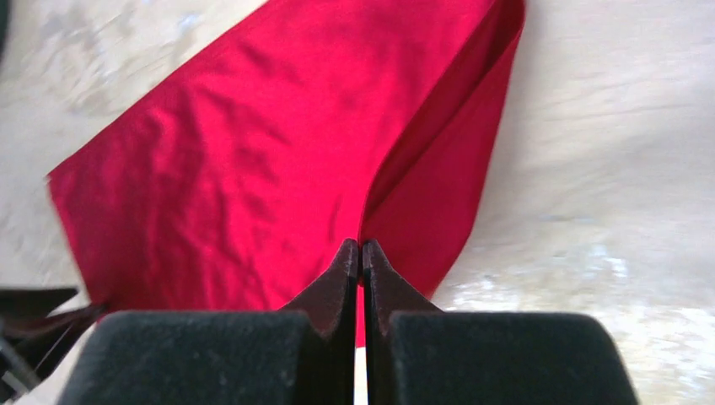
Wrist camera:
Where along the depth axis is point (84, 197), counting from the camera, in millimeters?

Roughly 365 millimeters

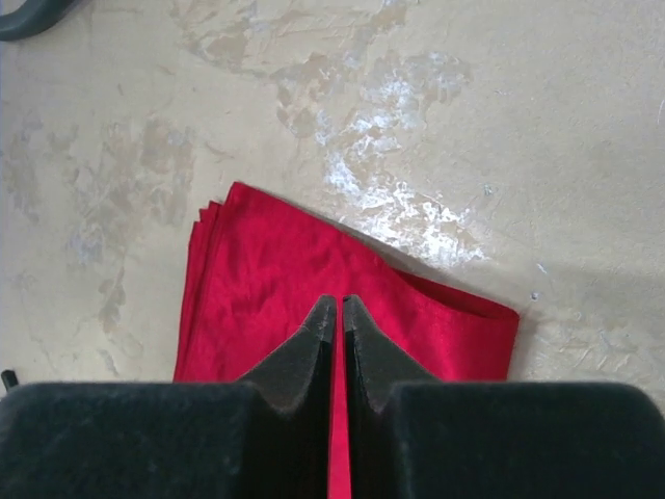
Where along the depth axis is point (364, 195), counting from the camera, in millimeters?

Roughly 256 millimeters

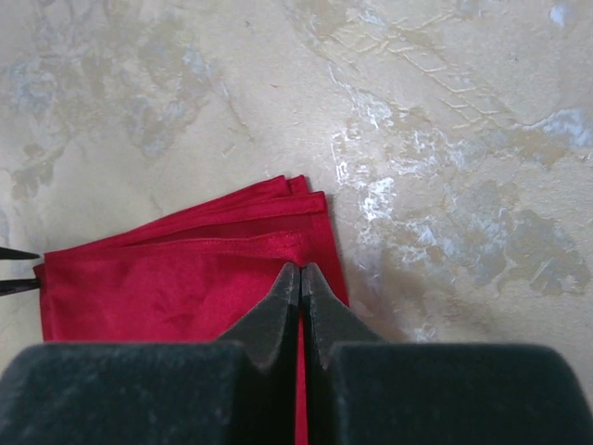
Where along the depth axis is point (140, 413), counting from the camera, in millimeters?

Roughly 31 millimeters

